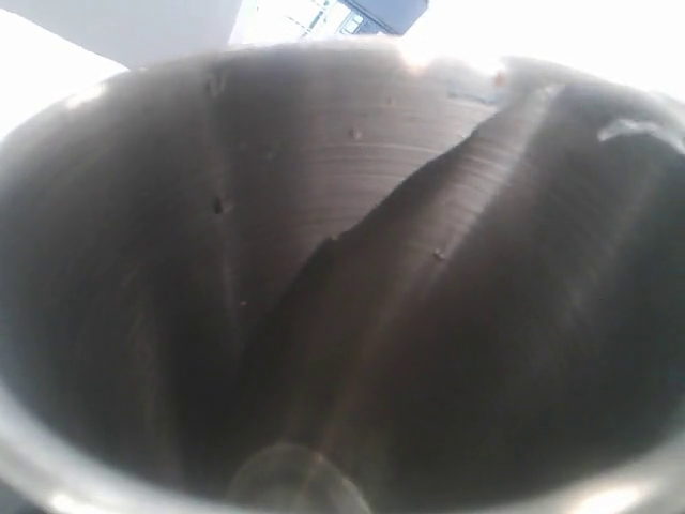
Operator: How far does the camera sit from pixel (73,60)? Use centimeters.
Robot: About 65.6cm.
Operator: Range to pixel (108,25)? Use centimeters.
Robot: Maybe 112.0cm.
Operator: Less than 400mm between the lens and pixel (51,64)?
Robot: no
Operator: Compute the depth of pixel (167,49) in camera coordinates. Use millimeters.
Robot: Somewhere near 1200mm.
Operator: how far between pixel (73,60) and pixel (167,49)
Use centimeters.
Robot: Just about 58.3cm.
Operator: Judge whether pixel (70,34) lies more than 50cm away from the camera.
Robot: yes
